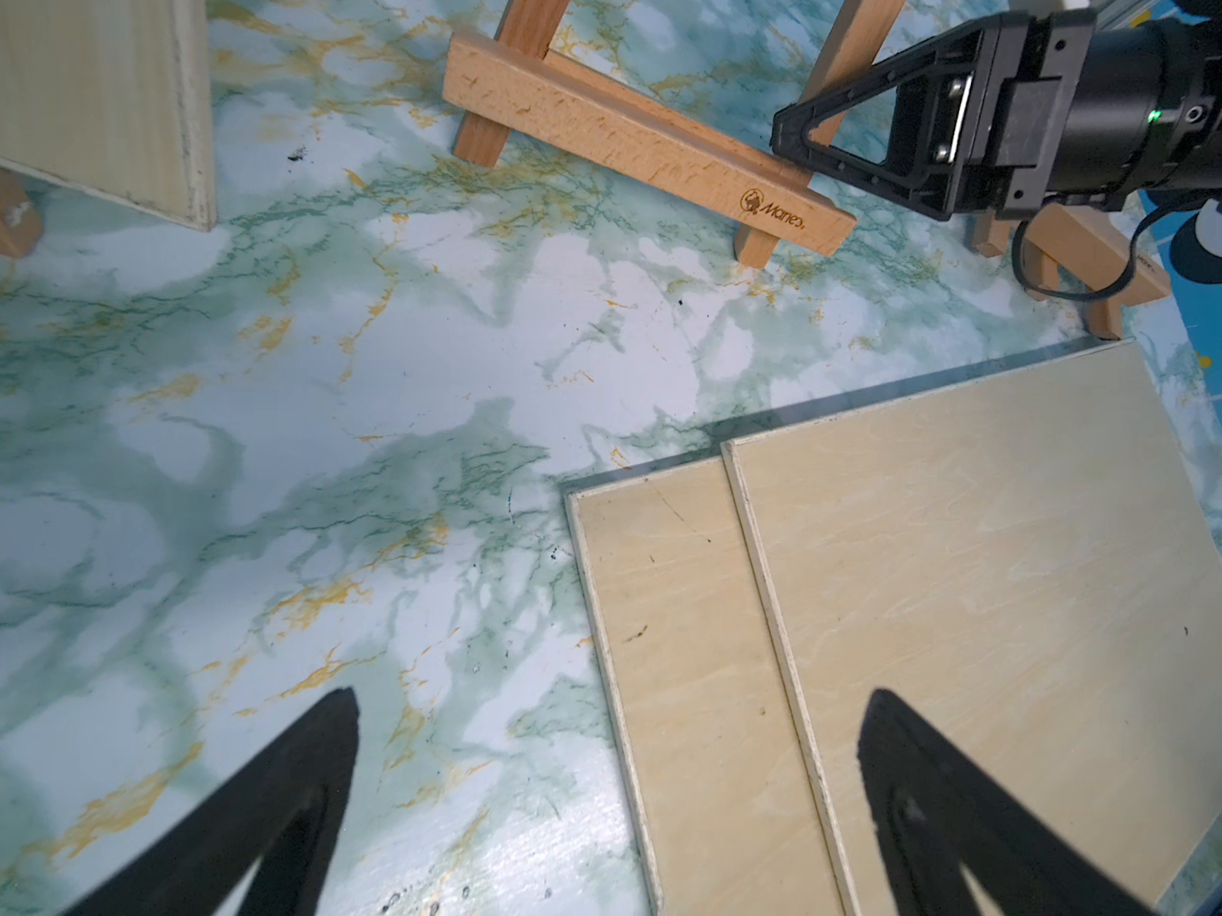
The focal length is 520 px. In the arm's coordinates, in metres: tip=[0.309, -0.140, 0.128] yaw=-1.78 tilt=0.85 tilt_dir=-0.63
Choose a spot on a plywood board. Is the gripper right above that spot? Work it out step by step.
Plywood board: at (731, 836)
Spot straight below the gripper: (471, 651)
Offset right in the picture ≈ 0.110 m
Offset up in the picture ≈ -0.073 m
Picture right, in the arm's axes = (cos(yaw), sin(yaw)) = (cos(-1.78), sin(-1.78)) = (-0.208, -0.978)
Picture up, in the arm's axes = (-sin(yaw), cos(yaw)) = (0.978, -0.208)
Move = offset right × picture right + offset up × picture up = 0.110 × (-0.208, -0.978) + (-0.073) × (0.978, -0.208) = (-0.094, -0.092) m
New position = tip + move = (0.309, -0.140) + (-0.094, -0.092) = (0.215, -0.232) m
Distance to move = √((-0.094)² + (-0.092)²) = 0.132 m
Lined up (within 0.02 m)? 0.132 ≥ 0.02, so no
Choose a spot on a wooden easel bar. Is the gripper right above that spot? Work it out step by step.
Wooden easel bar: at (623, 133)
Spot straight below the gripper: (471, 651)
Offset right in the picture ≈ 0.042 m
Offset up in the picture ≈ 0.197 m
Picture right, in the arm's axes = (cos(yaw), sin(yaw)) = (cos(-1.78), sin(-1.78)) = (-0.208, -0.978)
Picture up, in the arm's axes = (-sin(yaw), cos(yaw)) = (0.978, -0.208)
Move = offset right × picture right + offset up × picture up = 0.042 × (-0.208, -0.978) + 0.197 × (0.978, -0.208) = (0.184, -0.082) m
New position = tip + move = (0.309, -0.140) + (0.184, -0.082) = (0.493, -0.222) m
Distance to move = √(0.184² + (-0.082)²) = 0.201 m
Lined up (within 0.02 m)? 0.201 ≥ 0.02, so no
